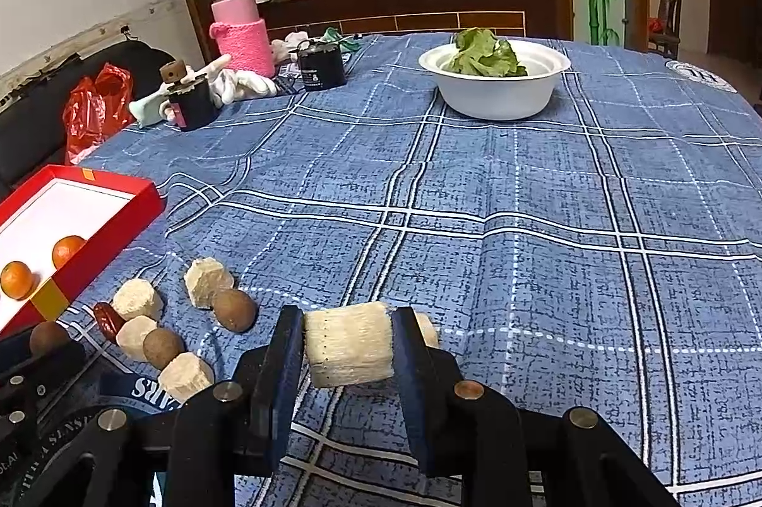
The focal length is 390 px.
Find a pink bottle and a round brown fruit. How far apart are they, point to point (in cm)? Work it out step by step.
Pink bottle: at (237, 29), depth ≈ 51.0 cm
Round brown fruit: at (233, 308), depth ≈ 19.0 cm
Gap in the image plane ≈ 33.9 cm
Depth gap = 51.0 - 19.0 = 32.0 cm
Straight-line distance = √(gap in the image plane² + depth gap²) = √(33.9² + 32.0²) = 46.6 cm
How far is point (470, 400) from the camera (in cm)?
7.2
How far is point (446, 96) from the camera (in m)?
0.36
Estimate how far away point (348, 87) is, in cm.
44.8
